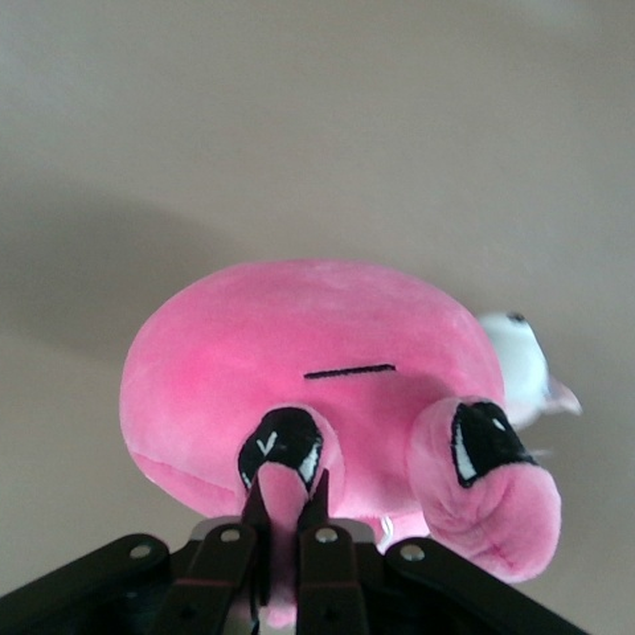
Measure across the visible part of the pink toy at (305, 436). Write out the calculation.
Actual size ~ 14.4 cm
Endpoints: (140, 467), (503, 400)
Size in pixels = sqrt((503 - 140)**2 + (467 - 400)**2) = 369 px
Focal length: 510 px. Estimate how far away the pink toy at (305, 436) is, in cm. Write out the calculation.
Distance from the camera = focal length * actual size / size in pixels = 510 * 14.4 / 369 = 19.9 cm
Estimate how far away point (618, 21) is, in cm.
54.9
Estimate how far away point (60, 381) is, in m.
0.549
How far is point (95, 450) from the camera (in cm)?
57.6
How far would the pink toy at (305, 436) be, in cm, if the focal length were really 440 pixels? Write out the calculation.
Distance from the camera = focal length * actual size / size in pixels = 440 * 14.4 / 369 = 17.2 cm
